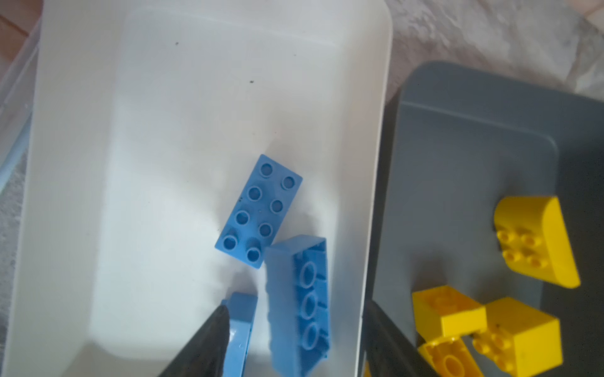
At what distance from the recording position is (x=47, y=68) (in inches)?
4.26

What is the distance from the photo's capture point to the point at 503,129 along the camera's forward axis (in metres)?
0.180

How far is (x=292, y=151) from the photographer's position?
0.522 feet

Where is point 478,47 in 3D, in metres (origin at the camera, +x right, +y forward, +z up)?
(0.156, 0.180, 0.117)

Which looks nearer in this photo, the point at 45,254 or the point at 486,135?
the point at 45,254

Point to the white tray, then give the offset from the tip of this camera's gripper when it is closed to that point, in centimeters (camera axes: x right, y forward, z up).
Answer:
(164, 130), offset (-9.3, 5.7, 9.4)

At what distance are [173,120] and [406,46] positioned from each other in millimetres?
190

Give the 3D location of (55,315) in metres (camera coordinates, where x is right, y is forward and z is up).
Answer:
(-0.141, 0.123, -0.066)

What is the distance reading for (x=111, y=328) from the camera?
148 millimetres

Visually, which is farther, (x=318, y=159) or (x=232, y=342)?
(x=318, y=159)

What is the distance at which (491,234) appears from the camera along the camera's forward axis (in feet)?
0.591

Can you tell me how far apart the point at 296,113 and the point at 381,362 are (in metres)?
0.144

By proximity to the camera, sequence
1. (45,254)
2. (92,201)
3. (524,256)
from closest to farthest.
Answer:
(45,254) → (92,201) → (524,256)

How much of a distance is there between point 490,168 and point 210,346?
0.767 ft

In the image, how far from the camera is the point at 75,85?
12.2 cm

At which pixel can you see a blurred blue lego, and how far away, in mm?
(297, 303), 125 mm

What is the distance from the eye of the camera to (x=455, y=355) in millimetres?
156

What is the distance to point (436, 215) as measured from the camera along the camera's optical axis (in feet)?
0.572

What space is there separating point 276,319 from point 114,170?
146 mm
